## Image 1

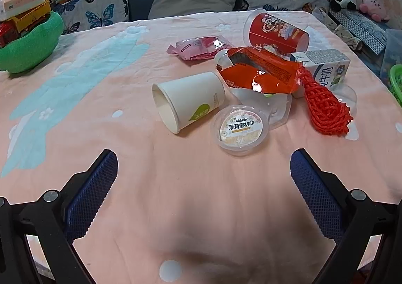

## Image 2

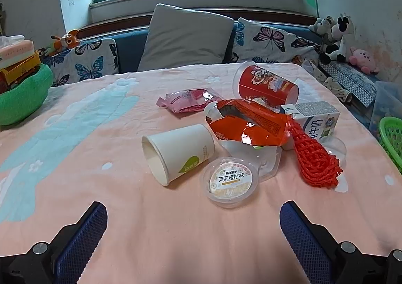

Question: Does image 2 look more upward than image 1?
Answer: yes

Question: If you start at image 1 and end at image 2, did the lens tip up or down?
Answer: up

